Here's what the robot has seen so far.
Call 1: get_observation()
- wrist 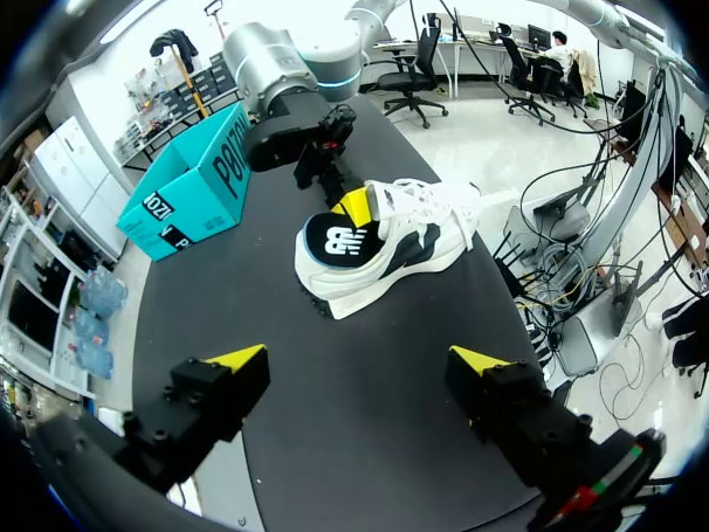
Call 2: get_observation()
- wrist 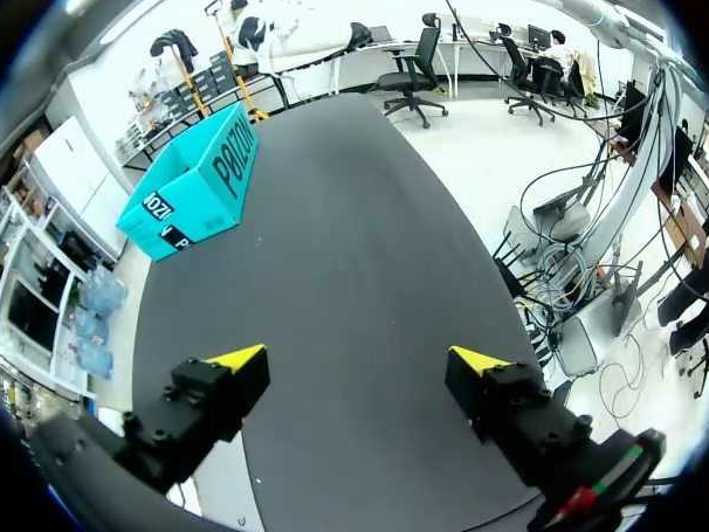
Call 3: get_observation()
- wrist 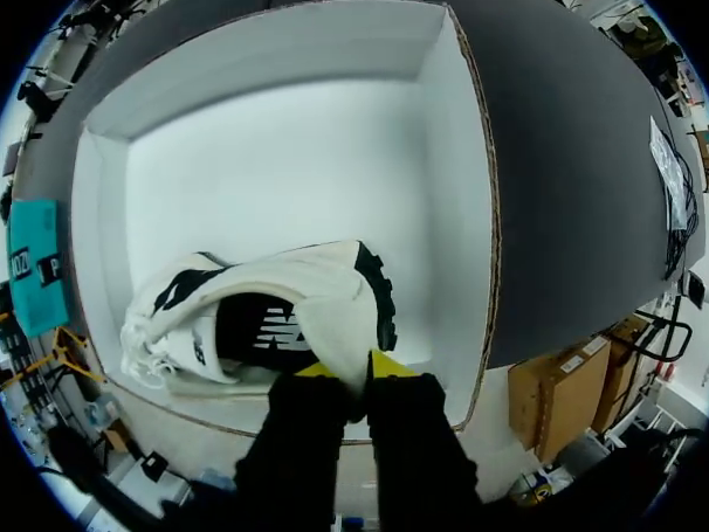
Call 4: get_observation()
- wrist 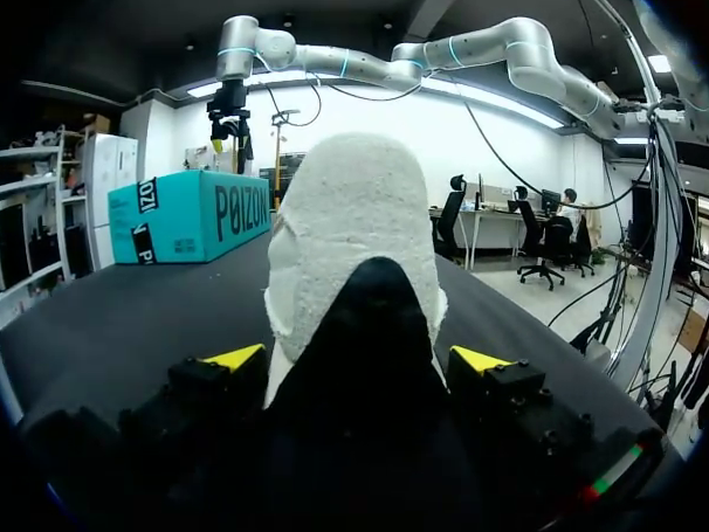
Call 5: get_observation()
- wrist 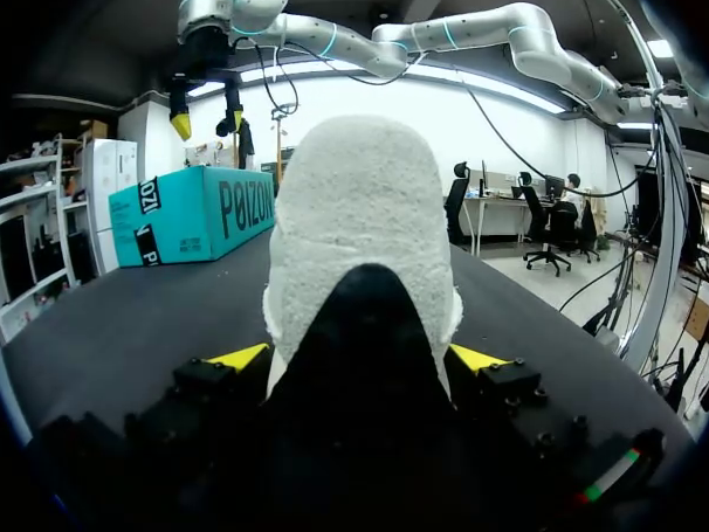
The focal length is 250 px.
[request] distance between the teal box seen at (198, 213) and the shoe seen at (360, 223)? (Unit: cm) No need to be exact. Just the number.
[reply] 37
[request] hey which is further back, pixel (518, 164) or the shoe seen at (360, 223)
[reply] pixel (518, 164)
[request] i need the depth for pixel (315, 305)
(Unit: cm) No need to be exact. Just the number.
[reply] 7
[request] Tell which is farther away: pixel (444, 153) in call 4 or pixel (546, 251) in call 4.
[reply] pixel (444, 153) in call 4
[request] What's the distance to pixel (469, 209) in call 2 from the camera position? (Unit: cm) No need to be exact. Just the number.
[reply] 134
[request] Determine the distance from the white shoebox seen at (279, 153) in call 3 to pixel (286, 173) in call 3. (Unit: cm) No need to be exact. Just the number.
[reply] 2
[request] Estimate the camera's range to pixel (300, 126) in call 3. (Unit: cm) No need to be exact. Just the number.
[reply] 20
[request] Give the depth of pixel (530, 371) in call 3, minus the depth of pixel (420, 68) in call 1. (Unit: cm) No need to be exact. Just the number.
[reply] -68
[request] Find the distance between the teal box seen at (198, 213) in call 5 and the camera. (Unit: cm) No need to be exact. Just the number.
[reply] 33
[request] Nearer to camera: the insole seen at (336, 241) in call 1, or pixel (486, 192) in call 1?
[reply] insole seen at (336, 241) in call 1
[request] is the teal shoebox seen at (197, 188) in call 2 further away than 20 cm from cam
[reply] Yes
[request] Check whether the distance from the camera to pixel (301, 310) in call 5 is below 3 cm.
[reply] No
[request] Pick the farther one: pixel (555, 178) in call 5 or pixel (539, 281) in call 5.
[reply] pixel (555, 178) in call 5
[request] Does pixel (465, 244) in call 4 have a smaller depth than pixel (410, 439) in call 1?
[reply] No
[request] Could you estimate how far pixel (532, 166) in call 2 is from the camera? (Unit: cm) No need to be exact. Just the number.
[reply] 145
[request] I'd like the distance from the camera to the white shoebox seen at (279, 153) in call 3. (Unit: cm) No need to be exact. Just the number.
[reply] 20
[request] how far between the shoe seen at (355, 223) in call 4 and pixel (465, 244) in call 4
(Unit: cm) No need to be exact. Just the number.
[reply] 345
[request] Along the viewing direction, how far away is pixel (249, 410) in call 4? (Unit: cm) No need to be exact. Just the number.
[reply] 7
